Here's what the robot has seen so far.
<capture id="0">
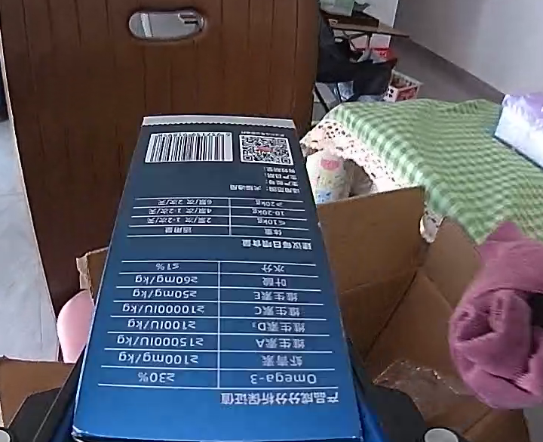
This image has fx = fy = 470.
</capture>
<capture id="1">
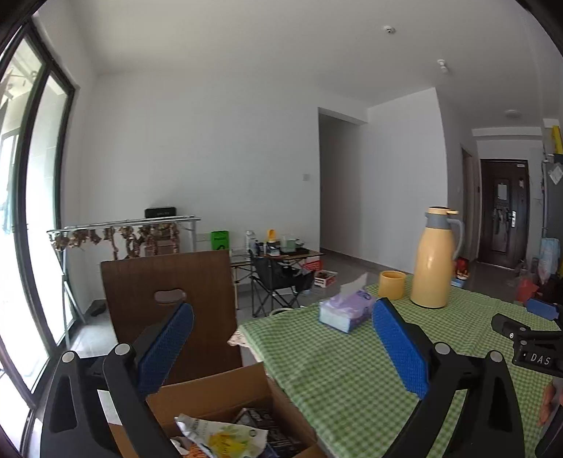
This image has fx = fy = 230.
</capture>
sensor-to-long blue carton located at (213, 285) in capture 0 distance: 11cm.
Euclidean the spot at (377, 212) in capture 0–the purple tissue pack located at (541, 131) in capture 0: 27cm.
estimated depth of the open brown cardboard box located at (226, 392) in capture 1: 33cm.
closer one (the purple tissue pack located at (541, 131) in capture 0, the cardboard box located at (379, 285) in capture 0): The cardboard box.
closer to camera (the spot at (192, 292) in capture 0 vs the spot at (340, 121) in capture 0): The spot at (192, 292) in capture 0.
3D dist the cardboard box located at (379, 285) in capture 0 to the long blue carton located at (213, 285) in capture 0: 32cm.
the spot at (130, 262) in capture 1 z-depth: 50cm.
